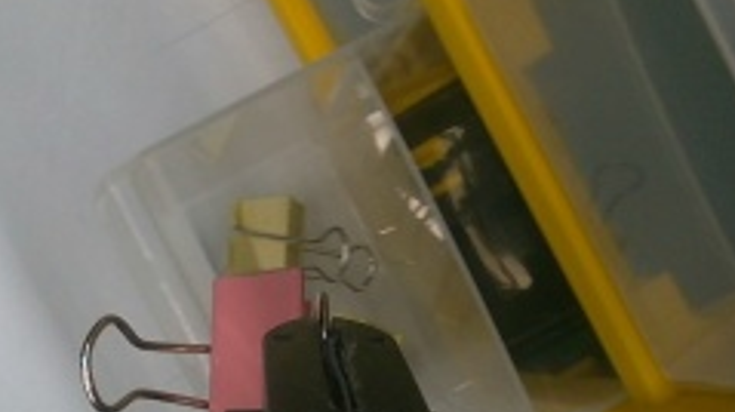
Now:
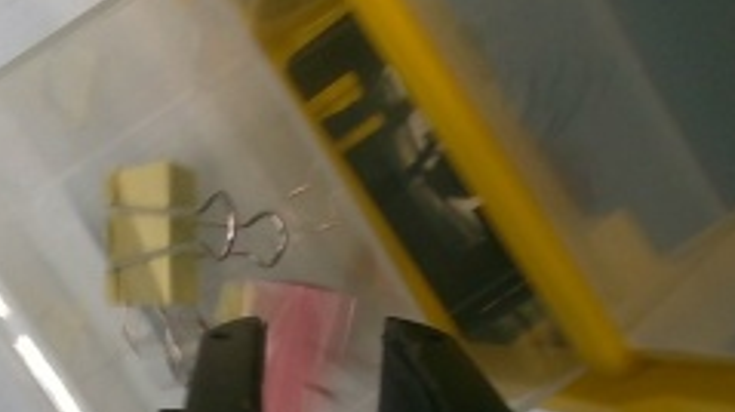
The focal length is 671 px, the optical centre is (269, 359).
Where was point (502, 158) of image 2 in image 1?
[579, 226]
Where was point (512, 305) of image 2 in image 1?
[562, 343]
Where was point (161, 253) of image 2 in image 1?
[276, 272]
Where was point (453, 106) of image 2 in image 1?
[545, 184]
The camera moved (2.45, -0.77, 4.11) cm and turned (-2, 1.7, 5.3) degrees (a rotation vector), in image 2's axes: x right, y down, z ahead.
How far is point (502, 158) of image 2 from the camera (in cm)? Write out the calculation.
In image 1: (579, 226)
Lens distortion: small
With the camera's turn undone = (579, 226) rotated by (2, -1.7, -5.3) degrees = (543, 176)
Disparity in x = 543 − 502 = 41 px
Pixels from centre = 543 − 269 = 274 px
Depth = (focal length × move right − pixels from centre × move ahead) / disparity = (671 × 2.45 − 274 × 4.11) / 41 = (1643.95 − 1126.14) / 41 = 517.81 / 41 = 12.6 cm
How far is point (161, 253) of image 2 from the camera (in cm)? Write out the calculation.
In image 1: (276, 272)
Lens distortion: small
With the camera's turn undone = (276, 272) rotated by (2, -1.7, -5.3) degrees = (247, 249)
Disparity in x = 247 − 161 = 86 px
Pixels from centre = 247 − 269 = -22 px
Depth = (focal length × move right − pixels from centre × move ahead) / disparity = (671 × 2.45 − (-22) × 4.11) / 86 = (1643.95 − (-90.42)) / 86 = 1734.37 / 86 = 20.2 cm
